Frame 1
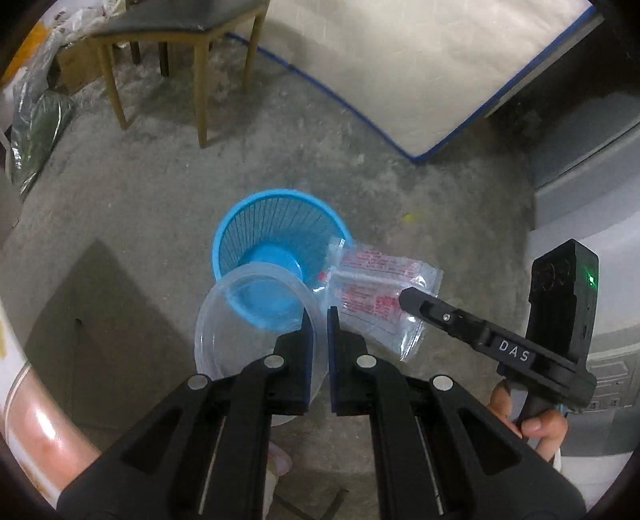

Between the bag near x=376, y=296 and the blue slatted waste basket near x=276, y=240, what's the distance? 0.460 m
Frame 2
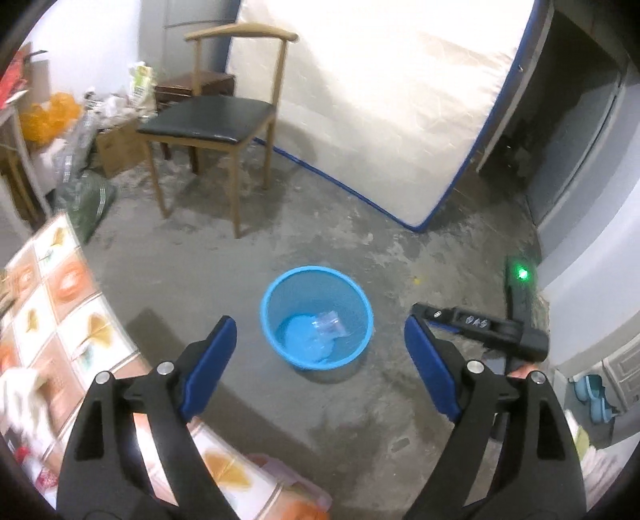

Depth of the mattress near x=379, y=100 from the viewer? 0.843 m
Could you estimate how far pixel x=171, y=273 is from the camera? 0.735 m
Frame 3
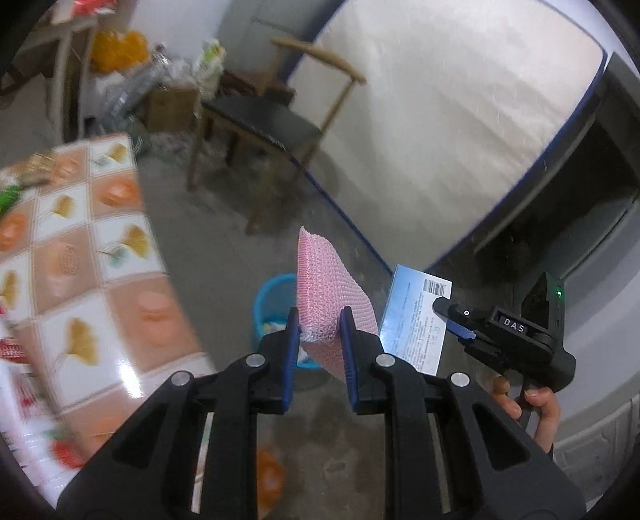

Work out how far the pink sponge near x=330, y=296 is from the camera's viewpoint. 0.130 m
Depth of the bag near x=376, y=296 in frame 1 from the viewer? 0.187 m
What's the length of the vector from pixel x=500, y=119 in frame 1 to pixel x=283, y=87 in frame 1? 2.311 m
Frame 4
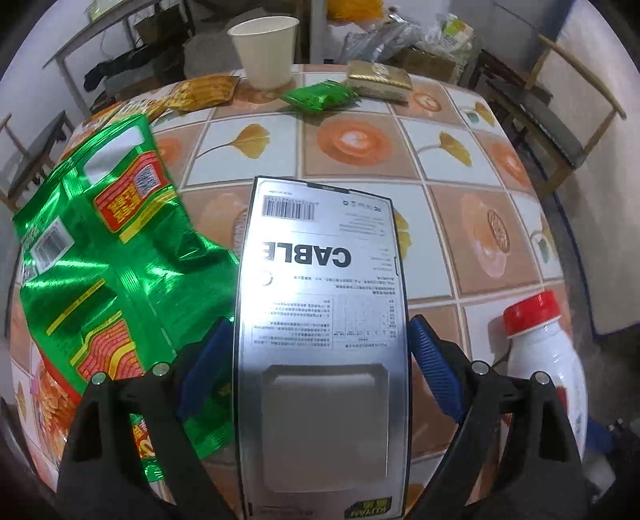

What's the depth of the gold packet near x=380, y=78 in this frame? 0.214 m
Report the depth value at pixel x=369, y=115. 0.221 m
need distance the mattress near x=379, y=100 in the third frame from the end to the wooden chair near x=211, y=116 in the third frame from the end 0.651 m
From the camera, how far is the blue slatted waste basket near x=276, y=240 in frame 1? 0.613 m
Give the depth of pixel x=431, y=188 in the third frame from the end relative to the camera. 0.943 m
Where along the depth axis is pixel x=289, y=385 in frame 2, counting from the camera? 0.613 m
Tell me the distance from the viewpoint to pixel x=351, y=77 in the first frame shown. 0.770 m
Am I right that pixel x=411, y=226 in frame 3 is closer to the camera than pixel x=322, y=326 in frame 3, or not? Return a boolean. false
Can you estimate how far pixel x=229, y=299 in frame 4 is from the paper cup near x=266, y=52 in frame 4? 0.241 m
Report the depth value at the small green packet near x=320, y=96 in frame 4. 0.195 m
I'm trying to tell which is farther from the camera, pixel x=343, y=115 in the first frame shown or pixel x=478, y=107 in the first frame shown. pixel x=343, y=115 in the first frame shown
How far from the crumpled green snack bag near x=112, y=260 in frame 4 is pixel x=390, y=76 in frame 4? 0.313 m
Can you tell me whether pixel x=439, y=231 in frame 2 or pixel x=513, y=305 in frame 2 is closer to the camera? pixel x=513, y=305 in frame 2
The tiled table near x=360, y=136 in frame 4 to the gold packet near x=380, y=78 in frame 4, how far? 0.091 m
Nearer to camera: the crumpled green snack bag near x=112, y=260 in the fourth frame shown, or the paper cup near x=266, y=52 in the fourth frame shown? the crumpled green snack bag
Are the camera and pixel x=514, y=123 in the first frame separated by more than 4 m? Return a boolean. false
